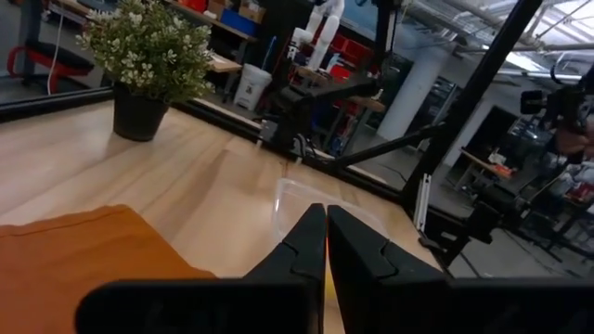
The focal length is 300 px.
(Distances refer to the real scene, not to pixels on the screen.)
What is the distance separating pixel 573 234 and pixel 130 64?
4.74 meters

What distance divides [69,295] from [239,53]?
191.00 inches

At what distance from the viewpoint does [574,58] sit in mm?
3986

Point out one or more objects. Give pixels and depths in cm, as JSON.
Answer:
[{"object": "orange-brown cloth", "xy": [84, 250], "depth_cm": 27.0}, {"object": "bushy potted plant", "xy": [149, 56], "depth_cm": 42.2}]

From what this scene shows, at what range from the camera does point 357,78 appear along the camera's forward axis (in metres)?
0.84

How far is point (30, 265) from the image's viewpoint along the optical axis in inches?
9.35

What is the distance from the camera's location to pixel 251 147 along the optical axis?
0.71 metres

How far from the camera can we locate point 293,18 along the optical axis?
4.32 metres

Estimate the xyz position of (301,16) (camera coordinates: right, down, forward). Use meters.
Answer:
(0.031, -2.208, 4.291)

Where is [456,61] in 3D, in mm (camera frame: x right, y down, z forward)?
(2490, -1718, 4725)

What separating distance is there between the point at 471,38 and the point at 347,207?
5343mm

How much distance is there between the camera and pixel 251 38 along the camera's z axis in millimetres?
4483

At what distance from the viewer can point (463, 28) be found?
4.59m

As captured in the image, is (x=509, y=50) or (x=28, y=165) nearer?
(x=28, y=165)

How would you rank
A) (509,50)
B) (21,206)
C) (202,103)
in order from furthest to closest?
1. (202,103)
2. (509,50)
3. (21,206)

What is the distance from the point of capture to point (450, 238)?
0.91m

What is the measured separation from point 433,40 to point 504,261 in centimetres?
339.7

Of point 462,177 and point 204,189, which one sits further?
point 462,177
